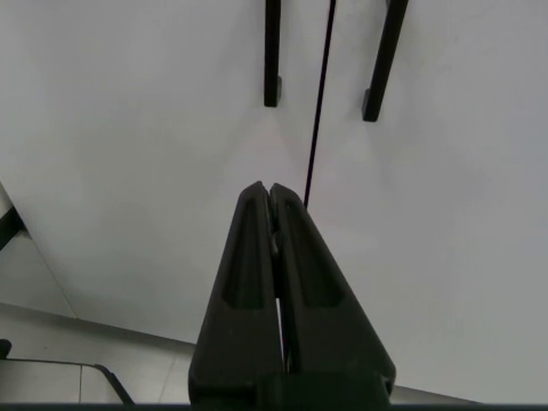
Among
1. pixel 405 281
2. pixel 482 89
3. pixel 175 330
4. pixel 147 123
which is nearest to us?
pixel 482 89

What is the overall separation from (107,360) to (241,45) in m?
0.659

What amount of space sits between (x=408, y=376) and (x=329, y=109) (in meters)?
0.447

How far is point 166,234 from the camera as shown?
0.443m

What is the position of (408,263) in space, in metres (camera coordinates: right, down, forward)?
(0.142, 0.062, 0.405)

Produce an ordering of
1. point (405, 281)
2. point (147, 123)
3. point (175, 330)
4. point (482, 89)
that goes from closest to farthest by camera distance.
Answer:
point (482, 89), point (147, 123), point (405, 281), point (175, 330)

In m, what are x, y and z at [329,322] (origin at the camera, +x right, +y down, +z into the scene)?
(0.011, 0.023, 0.073)

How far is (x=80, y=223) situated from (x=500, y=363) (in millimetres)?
573

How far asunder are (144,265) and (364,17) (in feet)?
1.297

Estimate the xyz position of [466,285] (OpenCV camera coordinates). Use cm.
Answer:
(20.7, 8.7, 41.5)

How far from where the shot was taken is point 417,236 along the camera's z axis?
0.379 metres

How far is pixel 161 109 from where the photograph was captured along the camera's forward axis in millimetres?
328

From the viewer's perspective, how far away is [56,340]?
2.329 feet

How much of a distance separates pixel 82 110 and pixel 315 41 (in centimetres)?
22.7

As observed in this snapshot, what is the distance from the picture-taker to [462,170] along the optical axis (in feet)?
1.058

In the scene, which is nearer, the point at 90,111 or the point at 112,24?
the point at 112,24

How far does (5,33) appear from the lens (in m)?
0.303

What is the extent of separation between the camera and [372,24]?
25.8 cm

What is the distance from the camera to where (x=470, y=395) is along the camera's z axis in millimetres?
567

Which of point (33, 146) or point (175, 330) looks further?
point (175, 330)

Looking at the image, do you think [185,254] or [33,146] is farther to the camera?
[185,254]

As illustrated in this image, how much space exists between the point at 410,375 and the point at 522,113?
41.9 centimetres

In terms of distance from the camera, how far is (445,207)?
351 mm
